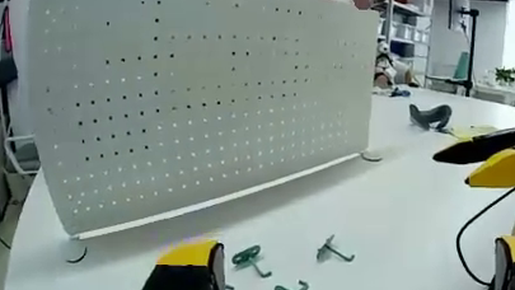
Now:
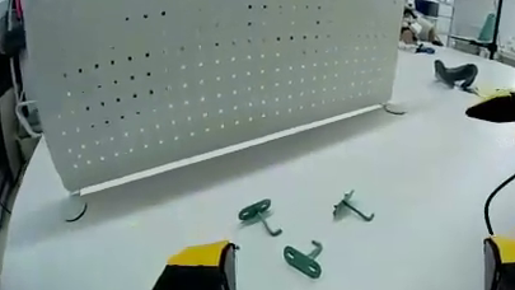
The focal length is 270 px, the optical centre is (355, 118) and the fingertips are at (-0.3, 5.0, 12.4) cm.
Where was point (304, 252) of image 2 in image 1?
out of view
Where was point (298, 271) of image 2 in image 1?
out of view
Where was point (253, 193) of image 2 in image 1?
[244, 240]
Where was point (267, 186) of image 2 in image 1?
[255, 233]
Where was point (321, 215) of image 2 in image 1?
[306, 258]
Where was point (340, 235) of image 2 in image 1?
[324, 276]
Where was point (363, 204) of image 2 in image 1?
[343, 246]
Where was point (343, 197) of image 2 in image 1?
[326, 241]
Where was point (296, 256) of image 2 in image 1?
out of view
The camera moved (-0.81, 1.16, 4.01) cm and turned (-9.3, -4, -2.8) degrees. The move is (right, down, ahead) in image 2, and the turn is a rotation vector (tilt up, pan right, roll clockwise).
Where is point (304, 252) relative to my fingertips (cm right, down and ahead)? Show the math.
Match in image 1: out of view, so can't triangulate
Estimated depth ≈ 25.8 cm
Right of the camera ≈ -5.3 cm
Down from the camera ≈ 14.2 cm
From the fingertips = (right, down, depth) - fingertips = (-5.3, 14.2, 25.8) - (-0.3, 5.0, 12.4) = (-5.0, 9.2, 13.4) cm
Between the fingers? no
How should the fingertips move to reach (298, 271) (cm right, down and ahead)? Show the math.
Match in image 1: out of view, so can't triangulate
Estimated depth ≈ 23.4 cm
Right of the camera ≈ -5.7 cm
Down from the camera ≈ 15.3 cm
From the fingertips = (right, down, depth) - fingertips = (-5.7, 15.3, 23.4) - (-0.3, 5.0, 12.4) = (-5.4, 10.3, 11.0) cm
Between the fingers? no
